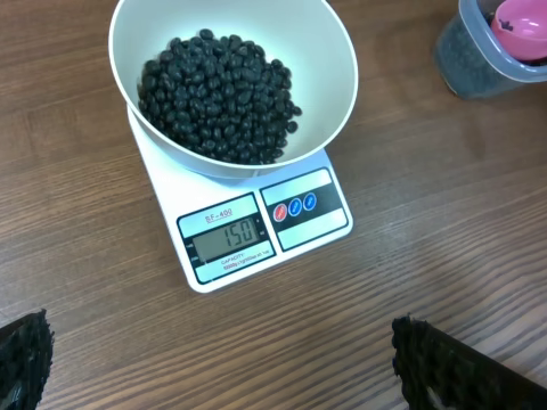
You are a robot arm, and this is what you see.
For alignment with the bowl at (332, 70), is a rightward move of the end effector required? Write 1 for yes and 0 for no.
1
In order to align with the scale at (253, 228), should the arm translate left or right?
right
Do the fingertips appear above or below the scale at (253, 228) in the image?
below
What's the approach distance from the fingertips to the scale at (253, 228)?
around 7.5in
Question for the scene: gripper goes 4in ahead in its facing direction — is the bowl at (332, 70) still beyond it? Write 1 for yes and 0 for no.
1
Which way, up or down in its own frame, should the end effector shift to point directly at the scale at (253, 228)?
down
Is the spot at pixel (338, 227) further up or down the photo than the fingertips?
up
